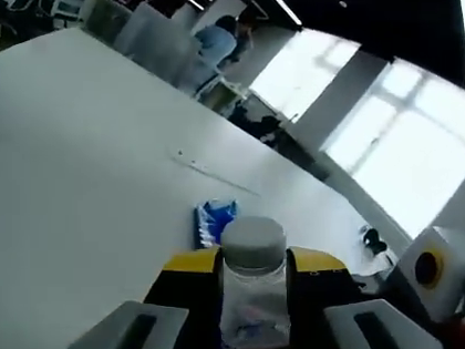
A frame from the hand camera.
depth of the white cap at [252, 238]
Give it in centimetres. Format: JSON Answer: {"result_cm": 10.9}
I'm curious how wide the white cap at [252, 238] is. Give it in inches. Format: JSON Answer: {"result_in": 1.2}
